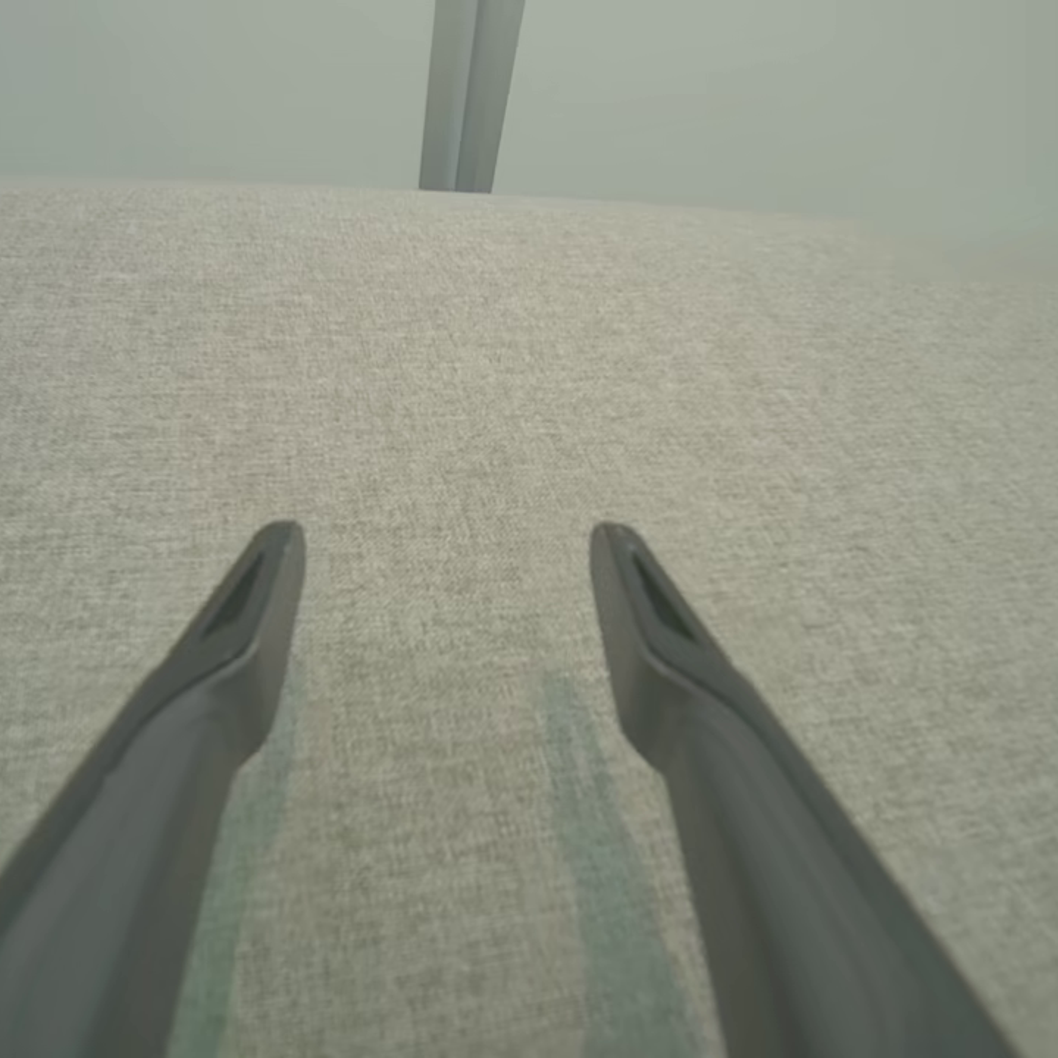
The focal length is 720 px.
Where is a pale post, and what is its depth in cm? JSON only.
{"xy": [473, 88], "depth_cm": 54.9}
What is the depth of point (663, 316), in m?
0.21
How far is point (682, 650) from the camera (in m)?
0.08
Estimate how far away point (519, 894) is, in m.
0.10
